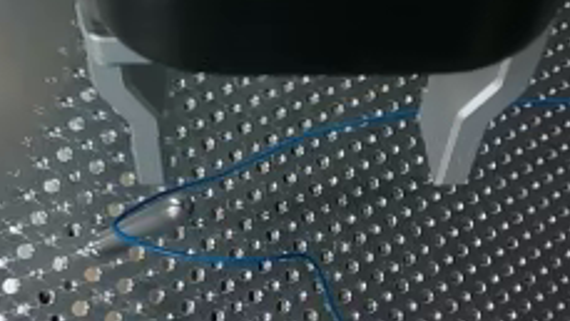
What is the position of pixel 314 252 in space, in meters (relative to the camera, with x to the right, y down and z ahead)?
(0.019, 0.060, 0.496)

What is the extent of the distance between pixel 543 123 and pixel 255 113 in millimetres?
246

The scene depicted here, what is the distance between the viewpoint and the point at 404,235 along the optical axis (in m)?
0.527

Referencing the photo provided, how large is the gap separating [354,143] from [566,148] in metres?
0.192

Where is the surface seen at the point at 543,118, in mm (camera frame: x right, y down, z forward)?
(202, -33, 604)

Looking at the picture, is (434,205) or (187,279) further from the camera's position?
(434,205)

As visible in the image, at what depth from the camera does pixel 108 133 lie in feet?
1.485

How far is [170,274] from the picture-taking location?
453 mm

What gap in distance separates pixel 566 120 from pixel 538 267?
0.123m

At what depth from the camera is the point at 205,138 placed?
0.477 metres

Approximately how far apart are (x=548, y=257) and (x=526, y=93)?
12.7cm

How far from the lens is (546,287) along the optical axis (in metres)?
0.573

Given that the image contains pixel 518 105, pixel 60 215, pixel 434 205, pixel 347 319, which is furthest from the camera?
pixel 518 105

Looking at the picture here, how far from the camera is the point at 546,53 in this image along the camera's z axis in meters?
0.619

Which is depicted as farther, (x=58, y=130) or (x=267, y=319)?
(x=267, y=319)

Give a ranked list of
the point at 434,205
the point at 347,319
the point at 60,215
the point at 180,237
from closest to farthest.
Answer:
1. the point at 60,215
2. the point at 180,237
3. the point at 347,319
4. the point at 434,205

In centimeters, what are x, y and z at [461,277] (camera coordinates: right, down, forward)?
(12.3, 8.2, 54.1)

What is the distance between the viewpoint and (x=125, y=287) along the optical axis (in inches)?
17.33

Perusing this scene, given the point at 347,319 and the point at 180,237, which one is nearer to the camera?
the point at 180,237

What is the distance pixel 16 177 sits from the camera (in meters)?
0.425

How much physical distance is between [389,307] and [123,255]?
18.3 cm

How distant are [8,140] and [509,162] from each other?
1.186 feet

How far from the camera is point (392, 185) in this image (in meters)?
0.530
